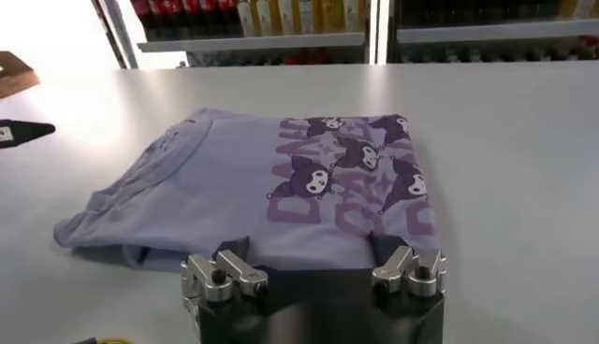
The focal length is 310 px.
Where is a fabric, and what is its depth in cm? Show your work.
Position in the image: (298, 184)
Edge pixels: (105, 189), (425, 189)
Apparent size = 425 - 105 = 320 px
Actual size ≈ 27.9 cm
Depth = focal length × actual size / apparent size = 310 × 27.9 / 320 = 27.0 cm
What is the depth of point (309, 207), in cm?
23.4
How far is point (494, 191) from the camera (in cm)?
26.2
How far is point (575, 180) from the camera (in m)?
0.262
